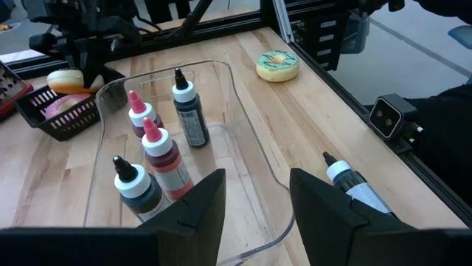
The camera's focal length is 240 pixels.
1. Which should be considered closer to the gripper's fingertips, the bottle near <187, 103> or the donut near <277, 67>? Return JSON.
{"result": "bottle"}
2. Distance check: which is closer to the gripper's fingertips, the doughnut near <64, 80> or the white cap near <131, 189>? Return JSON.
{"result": "white cap"}
